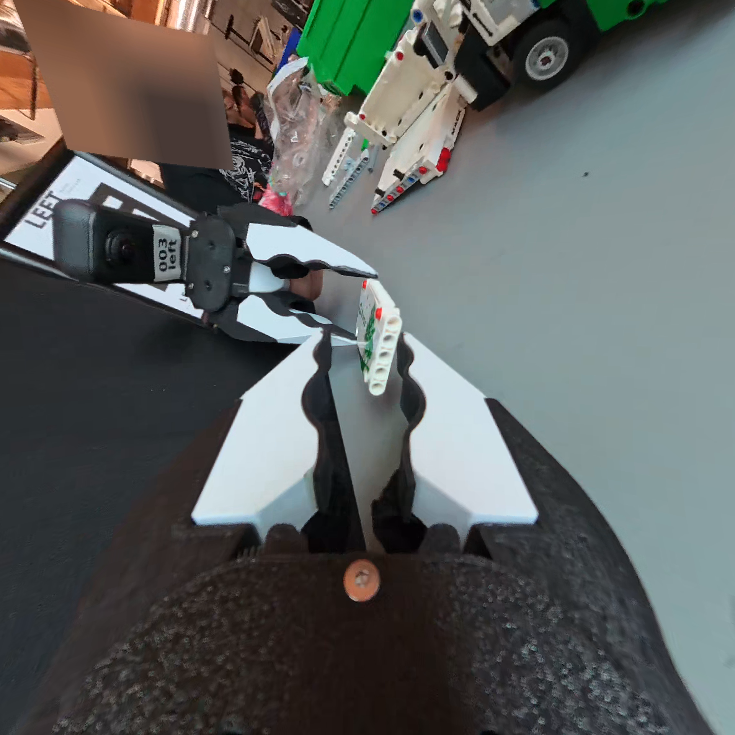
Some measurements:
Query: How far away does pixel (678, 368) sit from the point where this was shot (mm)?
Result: 87 mm or so.
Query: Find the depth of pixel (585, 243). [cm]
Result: Somewhere near 12.0 cm.
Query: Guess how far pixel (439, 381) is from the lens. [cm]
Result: I'd say 10.1 cm.
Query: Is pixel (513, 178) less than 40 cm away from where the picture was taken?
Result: Yes.
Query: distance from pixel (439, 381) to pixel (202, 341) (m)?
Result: Just about 0.281 m.
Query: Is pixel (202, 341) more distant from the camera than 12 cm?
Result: Yes.
